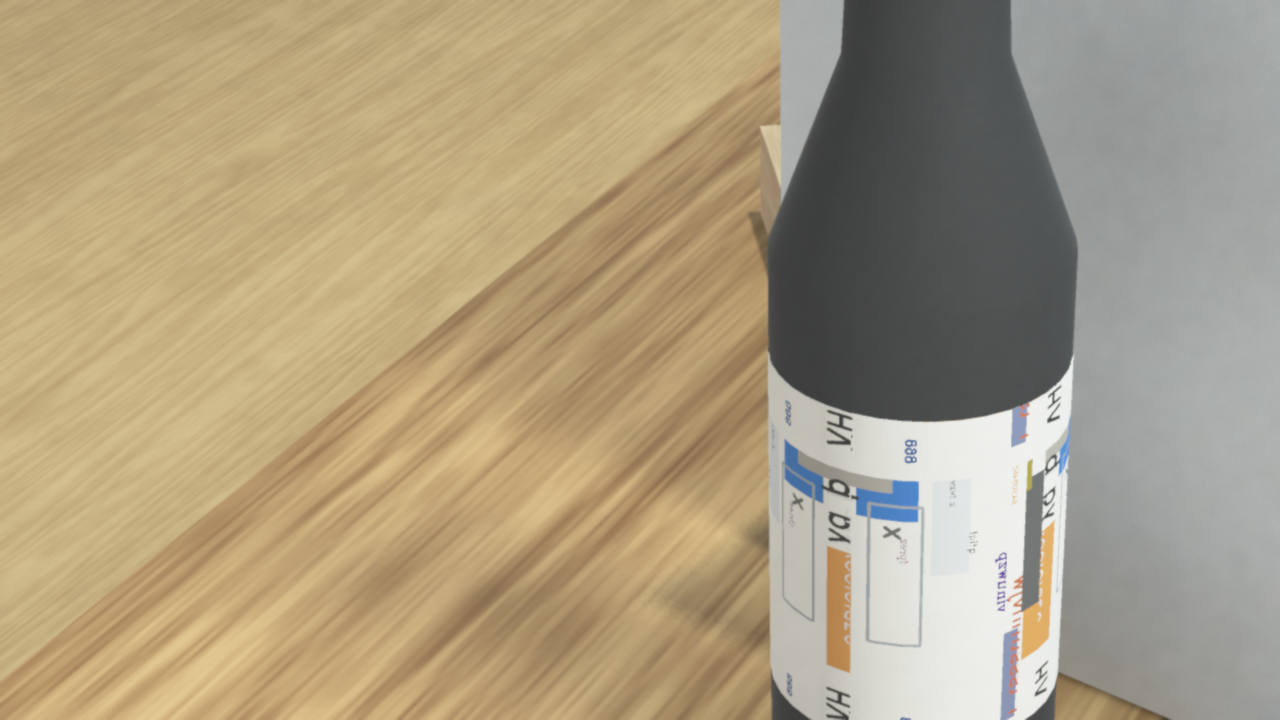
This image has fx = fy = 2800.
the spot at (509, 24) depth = 266.2 cm
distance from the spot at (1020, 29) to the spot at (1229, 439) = 9.7 cm
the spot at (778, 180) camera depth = 82.9 cm
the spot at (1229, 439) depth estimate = 59.4 cm
